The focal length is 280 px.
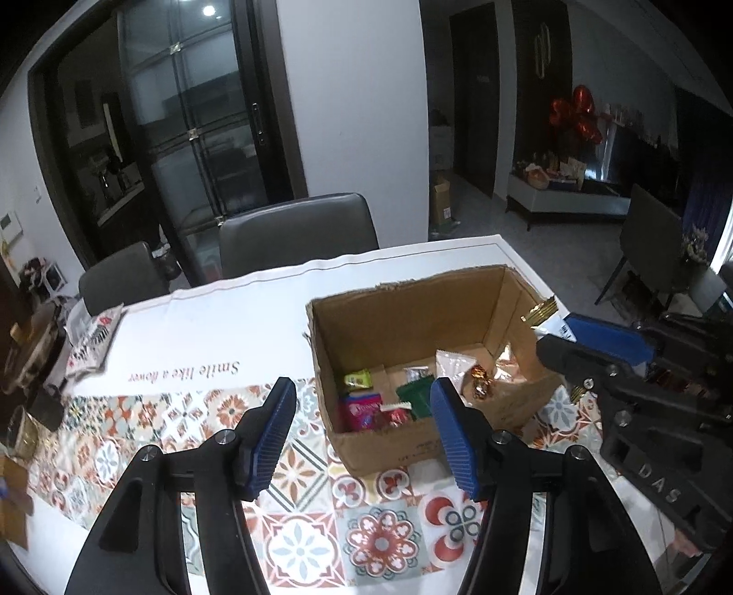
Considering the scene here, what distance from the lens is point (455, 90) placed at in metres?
2.375

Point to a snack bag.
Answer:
(91, 341)

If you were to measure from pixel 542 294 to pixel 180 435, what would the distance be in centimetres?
67.6

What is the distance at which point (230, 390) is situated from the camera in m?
0.389

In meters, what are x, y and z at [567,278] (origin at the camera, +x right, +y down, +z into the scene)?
(1.405, -0.224, 1.562)

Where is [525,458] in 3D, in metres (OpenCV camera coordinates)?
(0.049, 0.045, 0.067)

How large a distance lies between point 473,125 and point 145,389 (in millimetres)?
3295

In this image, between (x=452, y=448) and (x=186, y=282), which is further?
(x=186, y=282)

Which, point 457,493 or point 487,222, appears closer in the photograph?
point 457,493

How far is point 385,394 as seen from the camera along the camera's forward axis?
34.8 centimetres

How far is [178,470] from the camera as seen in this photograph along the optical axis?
0.064 metres

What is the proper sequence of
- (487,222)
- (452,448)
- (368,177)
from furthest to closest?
(487,222), (368,177), (452,448)

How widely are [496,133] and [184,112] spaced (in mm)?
2498

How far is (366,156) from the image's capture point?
1152mm

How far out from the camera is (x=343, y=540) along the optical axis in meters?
0.234

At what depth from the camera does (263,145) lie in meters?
1.096

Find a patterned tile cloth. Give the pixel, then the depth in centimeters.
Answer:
[293,540], 23.4 centimeters

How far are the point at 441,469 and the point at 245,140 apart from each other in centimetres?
142.4

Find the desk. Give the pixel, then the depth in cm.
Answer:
(284, 293), 54.1 cm

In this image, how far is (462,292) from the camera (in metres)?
0.311
